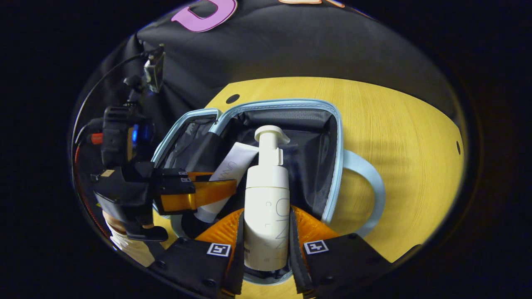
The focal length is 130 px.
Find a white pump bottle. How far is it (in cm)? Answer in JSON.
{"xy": [267, 199], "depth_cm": 11.4}
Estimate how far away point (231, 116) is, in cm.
30.9
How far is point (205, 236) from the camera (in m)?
0.07
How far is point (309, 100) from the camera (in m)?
0.22
